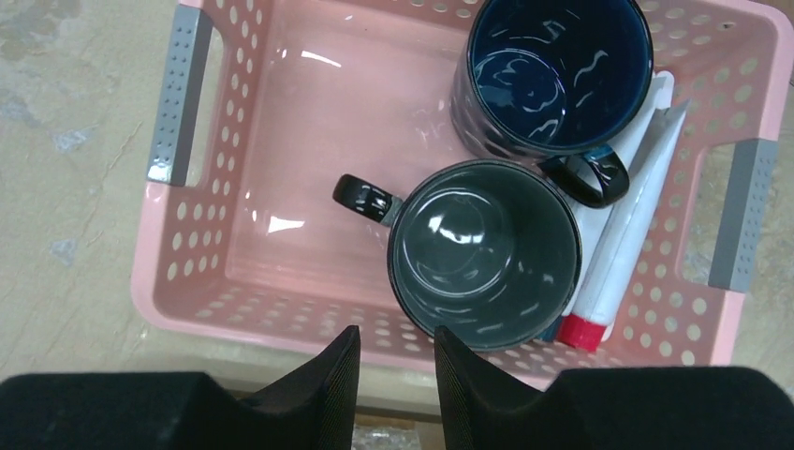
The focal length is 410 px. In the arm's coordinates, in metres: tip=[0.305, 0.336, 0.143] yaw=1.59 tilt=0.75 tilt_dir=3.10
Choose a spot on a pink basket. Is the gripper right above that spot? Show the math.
Pink basket: at (260, 269)
Going straight down, the gripper lands at: (388, 286)
Gap right in the image ≈ -0.083 m
Gap up in the image ≈ 0.013 m
Image right, in the arm's axes = (cos(yaw), sin(yaw)) = (cos(1.59), sin(1.59)) = (-0.019, 1.000)
Image up, in the arm's axes = (-sin(yaw), cos(yaw)) = (-1.000, -0.019)
Move = gap right × image right + gap up × image up = -0.083 × (-0.019, 1.000) + 0.013 × (-1.000, -0.019) = (-0.011, -0.083) m
Target = tip + move = (0.305, 0.336) + (-0.011, -0.083) = (0.294, 0.253) m
Distance to move = √((-0.011)² + (-0.083)²) = 0.084 m
Lined up (within 0.02 m)? 0.084 ≥ 0.02, so no
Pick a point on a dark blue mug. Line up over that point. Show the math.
Dark blue mug: at (555, 70)
Going straight down, the gripper lands at: (388, 286)
Gap right in the image ≈ 0.109 m
Gap up in the image ≈ 0.139 m
Image right, in the arm's axes = (cos(yaw), sin(yaw)) = (cos(1.59), sin(1.59)) = (-0.019, 1.000)
Image up, in the arm's axes = (-sin(yaw), cos(yaw)) = (-1.000, -0.019)
Move = gap right × image right + gap up × image up = 0.109 × (-0.019, 1.000) + 0.139 × (-1.000, -0.019) = (-0.141, 0.106) m
Target = tip + move = (0.305, 0.336) + (-0.141, 0.106) = (0.164, 0.442) m
Distance to move = √((-0.141)² + 0.106²) = 0.176 m
Lined up before the move (within 0.02 m)? 0.176 ≥ 0.02, so no
